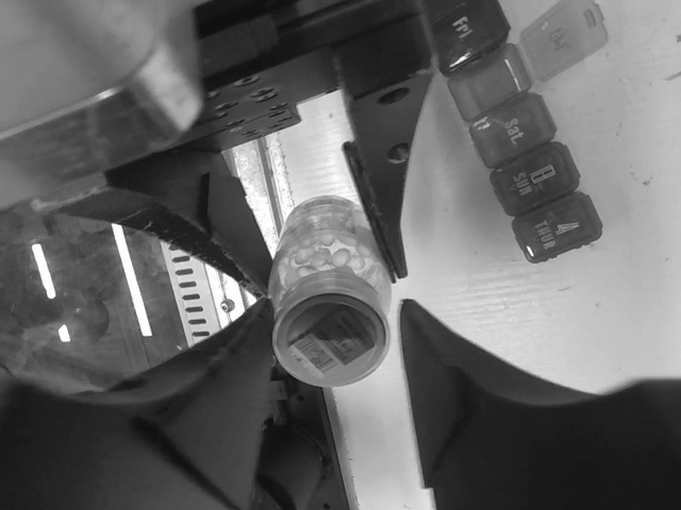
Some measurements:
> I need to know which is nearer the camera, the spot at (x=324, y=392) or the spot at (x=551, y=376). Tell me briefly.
The spot at (x=551, y=376) is closer to the camera.
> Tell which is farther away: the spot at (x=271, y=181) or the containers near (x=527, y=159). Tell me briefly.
Probably the spot at (x=271, y=181).
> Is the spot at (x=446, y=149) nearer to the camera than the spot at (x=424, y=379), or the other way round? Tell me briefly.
The spot at (x=424, y=379) is nearer the lens.
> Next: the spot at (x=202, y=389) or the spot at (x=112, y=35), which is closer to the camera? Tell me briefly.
The spot at (x=112, y=35).
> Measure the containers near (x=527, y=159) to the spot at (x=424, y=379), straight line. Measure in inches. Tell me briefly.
Around 6.3 inches, point to point.
